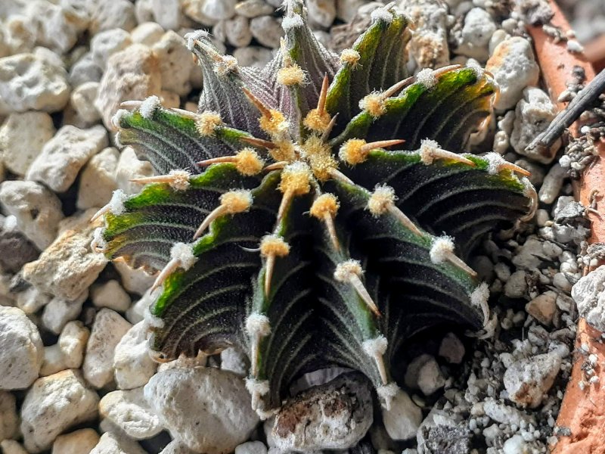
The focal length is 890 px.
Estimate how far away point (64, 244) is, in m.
0.10
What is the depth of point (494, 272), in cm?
9.3
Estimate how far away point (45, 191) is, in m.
0.11
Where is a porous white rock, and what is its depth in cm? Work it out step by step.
Location: (68, 260)
Opposite edges: (48, 292), (94, 209)
Span in pixels = sqrt((94 - 48)**2 + (292 - 209)**2) = 95 px
Actual span ~ 1.1 cm
Distance from the camera = focal length * actual span / span in pixels = 890 * 1.1 / 95 = 10.3 cm
